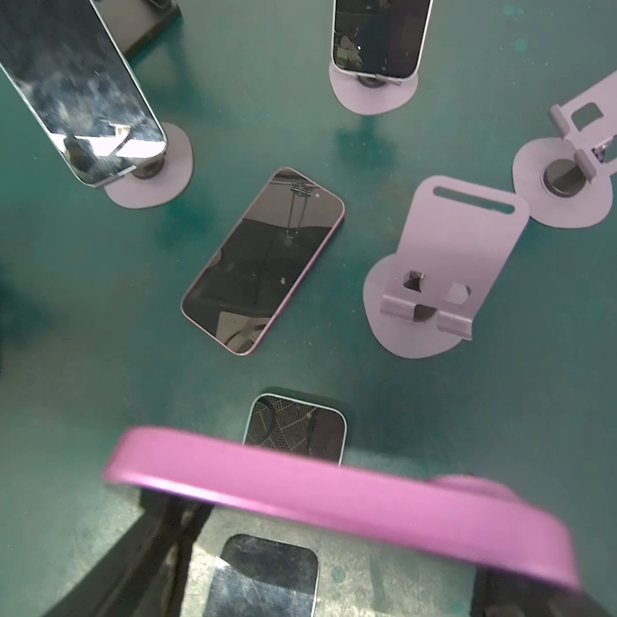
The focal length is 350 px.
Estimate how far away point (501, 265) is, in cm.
19.3
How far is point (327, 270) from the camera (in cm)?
28.9
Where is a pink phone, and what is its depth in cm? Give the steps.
Position in the image: (242, 290)
Edge pixels: (210, 335), (317, 184)
Apparent span = sqrt((317 - 210)**2 + (335 - 184)**2) = 185 px
Real span ~ 14.8 cm
Depth = focal length * real span / apparent span = 350 * 14.8 / 185 = 28.0 cm
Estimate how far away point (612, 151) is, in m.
0.25
